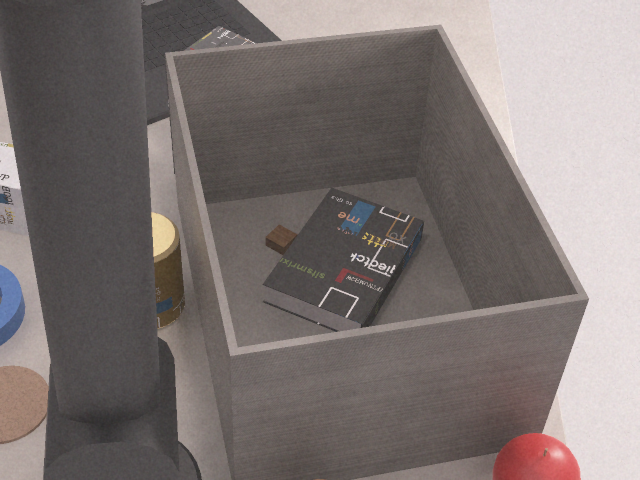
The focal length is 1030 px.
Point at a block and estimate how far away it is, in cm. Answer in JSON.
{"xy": [280, 239], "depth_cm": 116.3}
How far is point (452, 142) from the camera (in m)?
1.11
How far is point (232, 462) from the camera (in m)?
0.92
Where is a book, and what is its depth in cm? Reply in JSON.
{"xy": [343, 262], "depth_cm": 112.1}
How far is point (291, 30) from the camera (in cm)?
147.6
